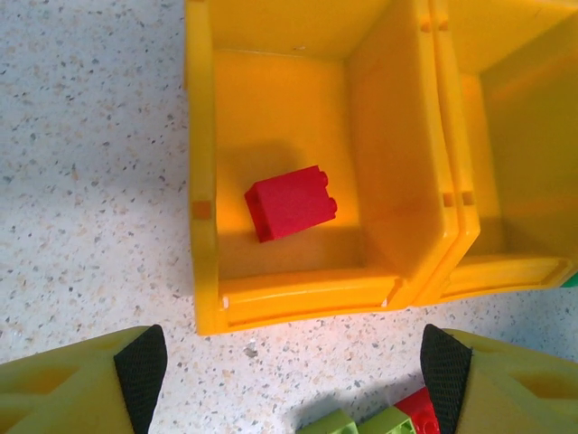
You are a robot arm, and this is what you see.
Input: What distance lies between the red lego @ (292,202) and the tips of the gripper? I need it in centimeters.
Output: My estimate: 10.4 cm.
